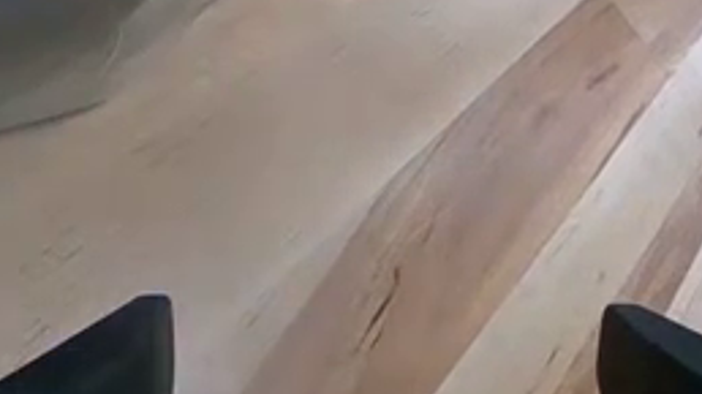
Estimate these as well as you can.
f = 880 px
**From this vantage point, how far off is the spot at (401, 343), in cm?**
20.5 centimetres

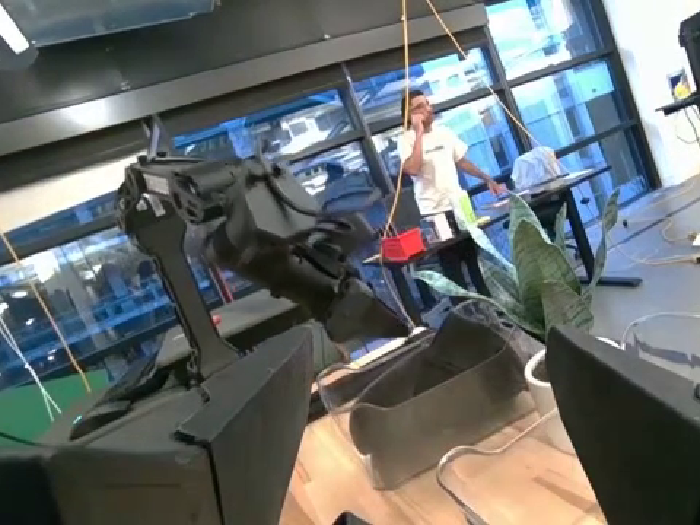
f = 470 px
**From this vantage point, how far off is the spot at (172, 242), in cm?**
67.6 centimetres

